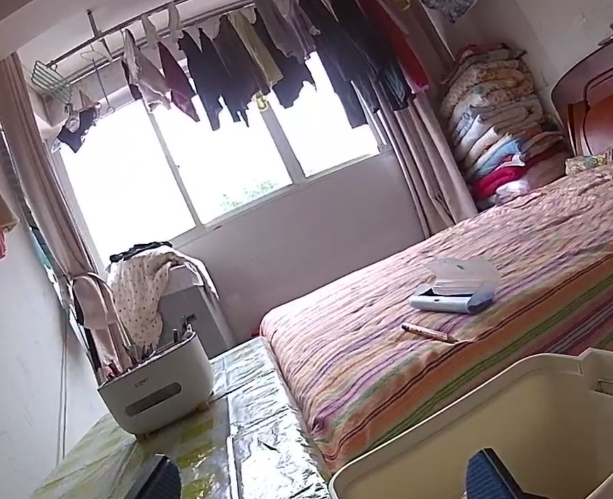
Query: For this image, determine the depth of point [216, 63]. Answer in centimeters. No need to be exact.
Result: 248 centimeters or so.
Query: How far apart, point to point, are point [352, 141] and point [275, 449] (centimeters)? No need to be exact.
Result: roughly 306 centimeters
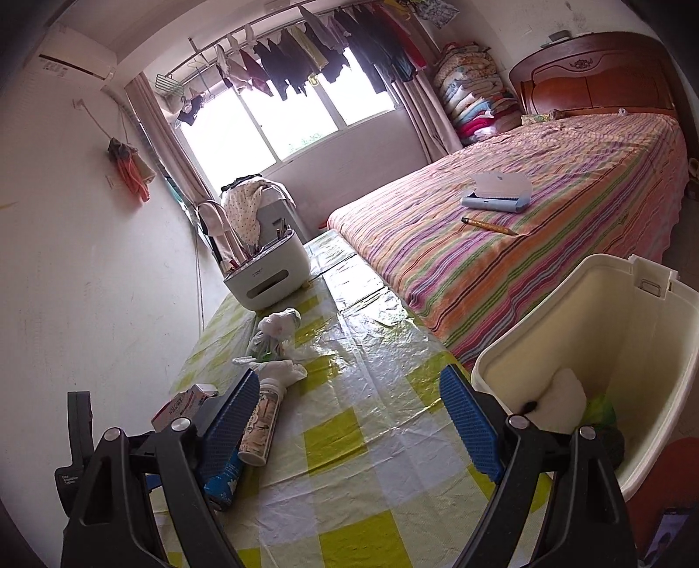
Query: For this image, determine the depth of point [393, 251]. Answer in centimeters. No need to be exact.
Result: 55 centimeters or so.
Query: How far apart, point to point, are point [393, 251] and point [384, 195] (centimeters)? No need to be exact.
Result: roughly 71 centimeters
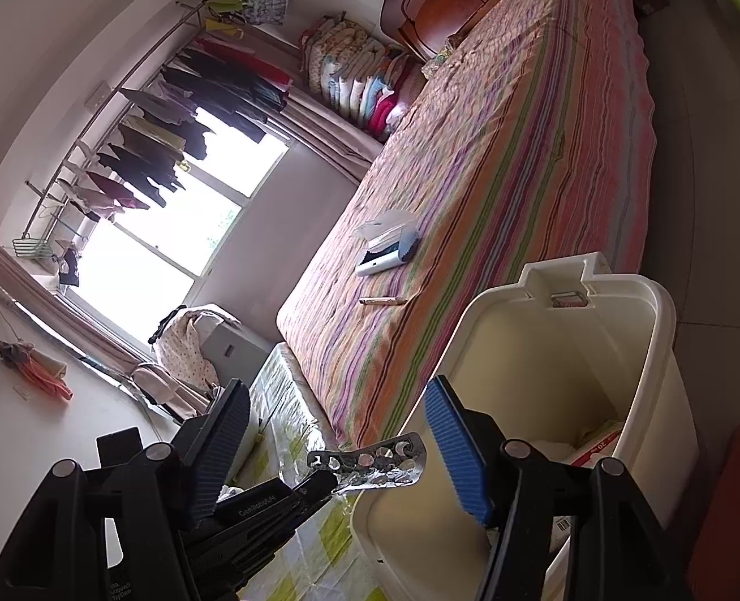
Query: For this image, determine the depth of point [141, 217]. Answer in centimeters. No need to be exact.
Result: 247 centimeters or so.
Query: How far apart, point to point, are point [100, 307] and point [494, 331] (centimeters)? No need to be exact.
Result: roughly 314 centimeters
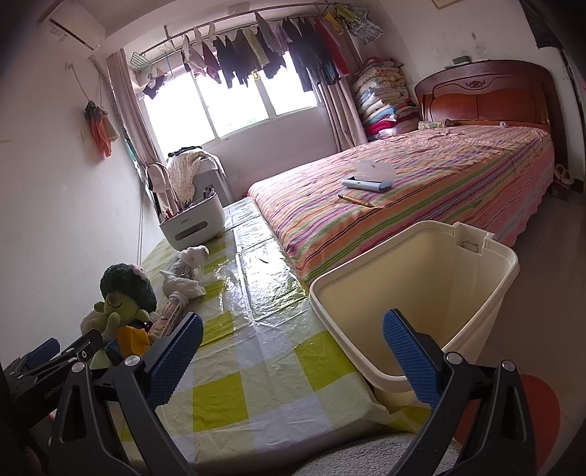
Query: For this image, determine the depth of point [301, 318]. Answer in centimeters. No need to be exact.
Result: 23 centimeters or so.
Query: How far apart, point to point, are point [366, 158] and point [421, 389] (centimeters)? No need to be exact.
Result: roughly 111 centimeters
